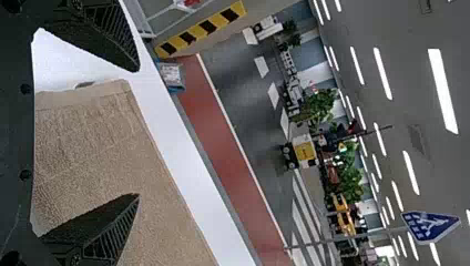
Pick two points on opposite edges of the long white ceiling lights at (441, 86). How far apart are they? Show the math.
Physical span ≈ 121.3 cm
Endpoints: (433, 49), (452, 132)
Span in the image = √((452 − 433)² + (132 − 49)²) = 85 px
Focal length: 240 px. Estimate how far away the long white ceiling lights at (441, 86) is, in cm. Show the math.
Distance from the camera = focal length × physical span ÷ span in the image = 240 × 121.3 ÷ 85 = 342.5 cm
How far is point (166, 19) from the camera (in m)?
1.84
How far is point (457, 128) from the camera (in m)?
3.27
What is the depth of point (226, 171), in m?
2.48
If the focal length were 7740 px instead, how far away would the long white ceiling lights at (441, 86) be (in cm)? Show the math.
Distance from the camera = focal length × physical span ÷ span in the image = 7740 × 121.3 ÷ 85 = 11045.4 cm
